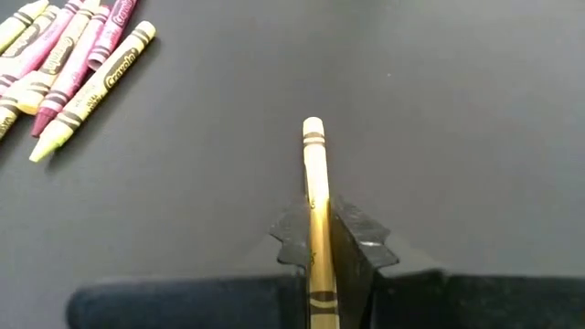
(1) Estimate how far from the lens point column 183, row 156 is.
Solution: 126mm.
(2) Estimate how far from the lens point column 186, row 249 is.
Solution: 105mm.
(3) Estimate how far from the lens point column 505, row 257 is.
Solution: 105mm.
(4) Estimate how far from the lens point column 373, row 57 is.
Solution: 162mm.
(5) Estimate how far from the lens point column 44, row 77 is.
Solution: 141mm.
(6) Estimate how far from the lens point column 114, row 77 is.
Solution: 146mm.
